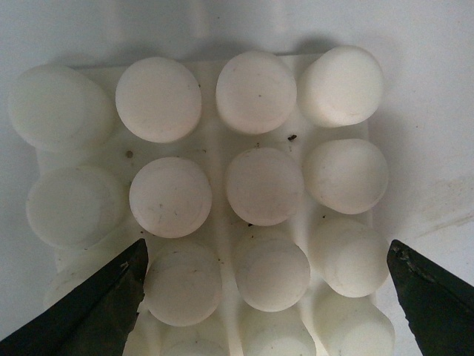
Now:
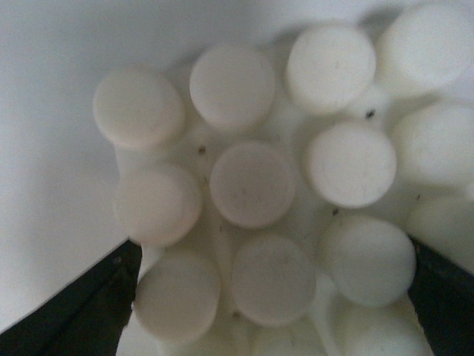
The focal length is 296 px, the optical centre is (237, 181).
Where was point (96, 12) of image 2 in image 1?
out of view
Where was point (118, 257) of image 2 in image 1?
on the gripper
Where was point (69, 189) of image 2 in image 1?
out of view
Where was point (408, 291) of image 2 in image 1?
on the gripper
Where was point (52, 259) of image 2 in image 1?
out of view
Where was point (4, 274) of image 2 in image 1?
out of view
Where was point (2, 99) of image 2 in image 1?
out of view
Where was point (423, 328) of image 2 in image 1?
on the gripper
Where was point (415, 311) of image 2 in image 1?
on the gripper
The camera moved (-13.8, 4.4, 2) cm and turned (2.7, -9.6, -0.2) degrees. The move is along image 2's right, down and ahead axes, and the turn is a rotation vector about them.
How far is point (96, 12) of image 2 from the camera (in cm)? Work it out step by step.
Same point in image 1: out of view, so can't triangulate
Depth by eye ≈ 11.2 cm
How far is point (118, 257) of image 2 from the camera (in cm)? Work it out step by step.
Same point in image 1: it moves with the camera, so can't triangulate
Depth by eye ≈ 8.5 cm
